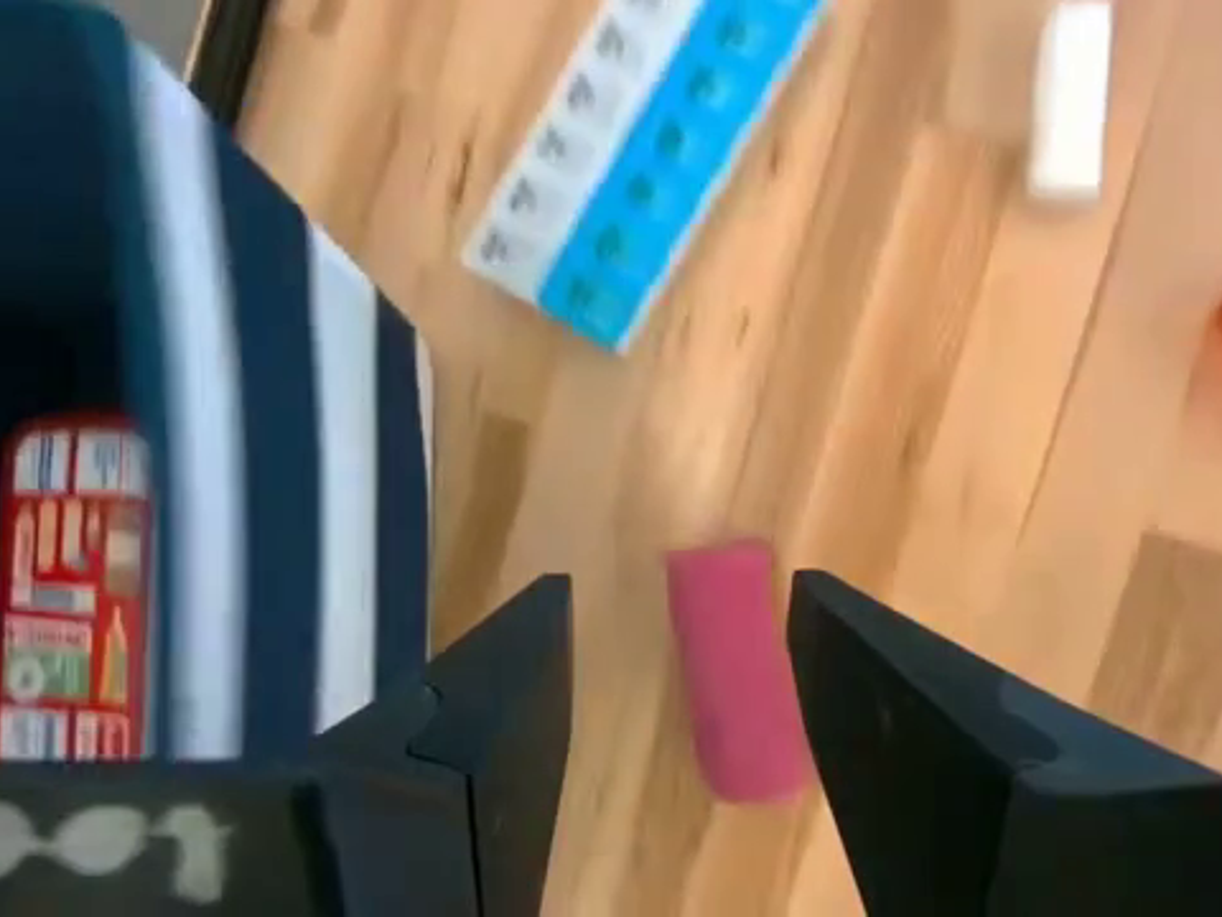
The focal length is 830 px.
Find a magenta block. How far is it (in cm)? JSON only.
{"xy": [734, 668], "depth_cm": 33.6}
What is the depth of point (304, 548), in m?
0.25
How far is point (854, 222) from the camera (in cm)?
36.2
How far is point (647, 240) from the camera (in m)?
0.36
